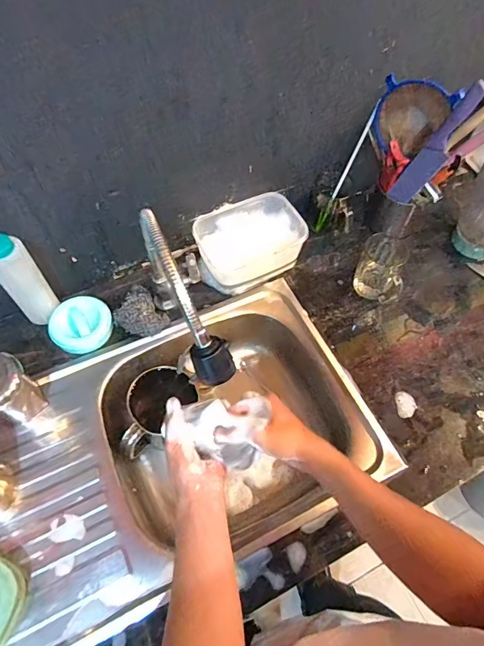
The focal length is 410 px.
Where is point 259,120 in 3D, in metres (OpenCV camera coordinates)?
(0.029, -0.333, 0.679)

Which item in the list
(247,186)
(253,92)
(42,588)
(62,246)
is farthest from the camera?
(247,186)

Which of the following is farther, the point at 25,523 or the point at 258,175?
the point at 258,175

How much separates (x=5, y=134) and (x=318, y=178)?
21.27 inches

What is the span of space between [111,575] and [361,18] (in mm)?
883

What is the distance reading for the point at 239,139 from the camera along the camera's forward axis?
69.2 cm

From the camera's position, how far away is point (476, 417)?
0.682 meters

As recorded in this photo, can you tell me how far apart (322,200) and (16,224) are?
0.556m

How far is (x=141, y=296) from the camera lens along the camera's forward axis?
0.753m

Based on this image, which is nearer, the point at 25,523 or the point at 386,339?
the point at 25,523

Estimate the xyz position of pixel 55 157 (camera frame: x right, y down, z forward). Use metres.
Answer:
(-0.258, -0.228, 0.578)

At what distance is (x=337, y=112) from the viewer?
728 millimetres

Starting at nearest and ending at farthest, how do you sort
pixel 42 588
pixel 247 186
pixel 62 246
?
1. pixel 42 588
2. pixel 62 246
3. pixel 247 186

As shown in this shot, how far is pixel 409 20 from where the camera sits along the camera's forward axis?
26.03 inches

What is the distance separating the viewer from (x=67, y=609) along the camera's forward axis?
1.814 feet

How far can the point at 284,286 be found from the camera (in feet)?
2.647

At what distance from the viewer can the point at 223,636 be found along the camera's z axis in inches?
15.17

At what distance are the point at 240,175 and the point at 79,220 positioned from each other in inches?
11.51

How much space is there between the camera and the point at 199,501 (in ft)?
1.541

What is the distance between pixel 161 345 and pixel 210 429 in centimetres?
27.7

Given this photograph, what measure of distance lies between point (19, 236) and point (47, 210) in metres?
0.061

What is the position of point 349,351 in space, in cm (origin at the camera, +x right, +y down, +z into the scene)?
(19.4, 5.2, 74.1)

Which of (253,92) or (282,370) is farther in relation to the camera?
(282,370)
